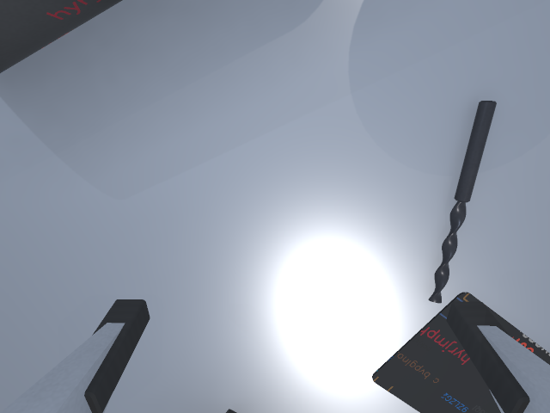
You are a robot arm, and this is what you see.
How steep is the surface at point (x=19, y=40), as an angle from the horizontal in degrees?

Approximately 87 degrees

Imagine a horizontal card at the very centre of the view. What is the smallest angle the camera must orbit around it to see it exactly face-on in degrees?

Approximately 16 degrees

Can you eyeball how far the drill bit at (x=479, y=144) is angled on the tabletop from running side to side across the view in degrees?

Approximately 85 degrees

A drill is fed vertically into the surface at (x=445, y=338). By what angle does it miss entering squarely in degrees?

Approximately 0 degrees

